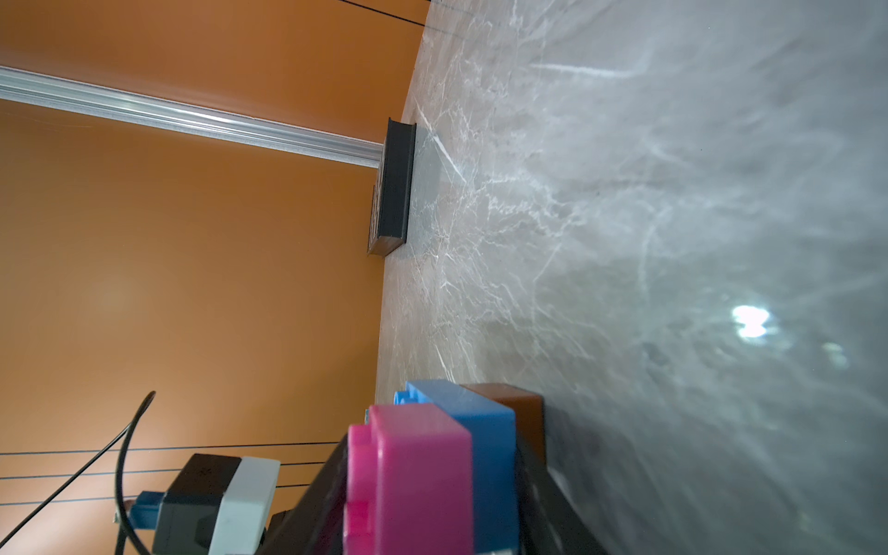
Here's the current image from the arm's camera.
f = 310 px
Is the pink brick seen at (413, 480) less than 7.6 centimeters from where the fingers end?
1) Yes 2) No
1)
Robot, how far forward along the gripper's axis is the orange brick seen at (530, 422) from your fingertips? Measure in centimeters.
1.0 centimeters
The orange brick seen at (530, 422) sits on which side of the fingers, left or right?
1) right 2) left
1)
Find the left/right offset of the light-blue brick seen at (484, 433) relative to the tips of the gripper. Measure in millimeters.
right: 13 millimeters
